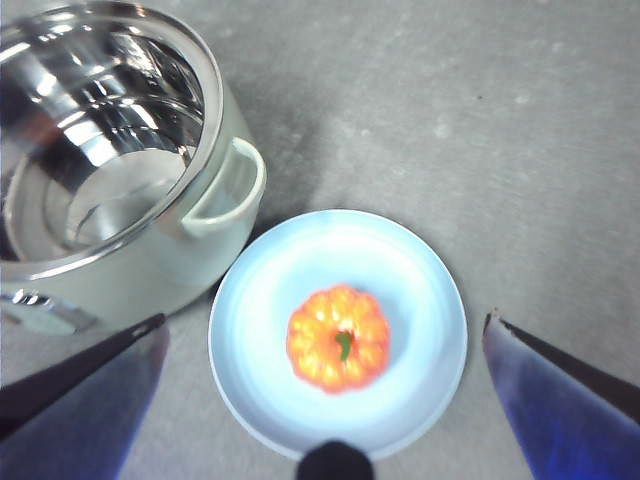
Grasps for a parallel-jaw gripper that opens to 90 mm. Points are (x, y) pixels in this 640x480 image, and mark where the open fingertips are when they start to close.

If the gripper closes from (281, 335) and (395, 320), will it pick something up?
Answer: Yes

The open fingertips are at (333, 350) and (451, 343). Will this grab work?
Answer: No

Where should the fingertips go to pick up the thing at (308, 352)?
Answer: [[281, 358], [396, 326]]

